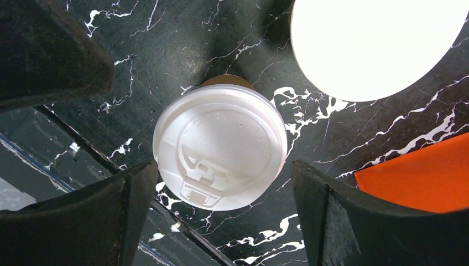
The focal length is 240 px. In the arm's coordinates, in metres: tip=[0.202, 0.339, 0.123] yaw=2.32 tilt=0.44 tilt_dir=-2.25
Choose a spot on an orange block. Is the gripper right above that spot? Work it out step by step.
Orange block: at (421, 180)
Going straight down, the gripper lands at: (223, 159)
Gap right in the image ≈ 0.183 m
Gap up in the image ≈ -0.057 m
Image right, in the arm's axes = (cos(yaw), sin(yaw)) = (cos(2.32), sin(2.32)) = (-0.681, 0.732)
Image up, in the arm's axes = (-sin(yaw), cos(yaw)) = (-0.732, -0.681)
Move = gap right * image right + gap up * image up = 0.183 * (-0.681, 0.732) + (-0.057) * (-0.732, -0.681) = (-0.083, 0.173) m
New position = tip + move = (0.202, 0.339) + (-0.083, 0.173) = (0.119, 0.512) m
Length of the move = sqrt((-0.083)^2 + 0.173^2) = 0.192 m
Lined up (within 0.02 m)? 0.192 >= 0.02, so no
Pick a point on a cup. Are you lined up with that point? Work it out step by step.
Cup: at (220, 133)
Going straight down, the gripper lands at: (223, 159)
Gap right in the image ≈ -0.001 m
Gap up in the image ≈ 0.018 m
Image right, in the arm's axes = (cos(yaw), sin(yaw)) = (cos(2.32), sin(2.32)) = (-0.681, 0.732)
Image up, in the arm's axes = (-sin(yaw), cos(yaw)) = (-0.732, -0.681)
Move = gap right * image right + gap up * image up = -0.001 * (-0.681, 0.732) + 0.018 * (-0.732, -0.681) = (-0.012, -0.013) m
New position = tip + move = (0.202, 0.339) + (-0.012, -0.013) = (0.190, 0.326) m
Length of the move = sqrt((-0.012)^2 + (-0.013)^2) = 0.018 m
Lined up (within 0.02 m)? 0.018 < 0.02, so yes
